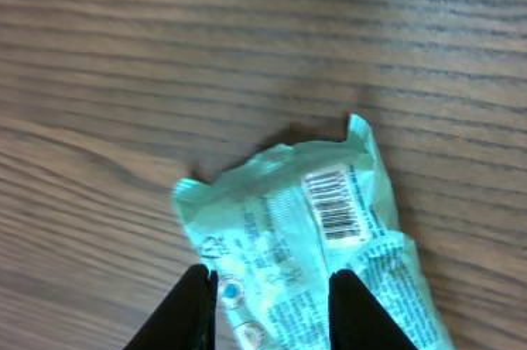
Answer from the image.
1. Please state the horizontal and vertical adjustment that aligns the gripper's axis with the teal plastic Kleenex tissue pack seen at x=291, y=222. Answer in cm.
right 0.2cm; down 2.9cm
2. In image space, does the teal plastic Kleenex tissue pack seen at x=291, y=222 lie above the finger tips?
yes
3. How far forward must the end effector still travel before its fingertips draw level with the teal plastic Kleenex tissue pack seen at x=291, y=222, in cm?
6.3cm
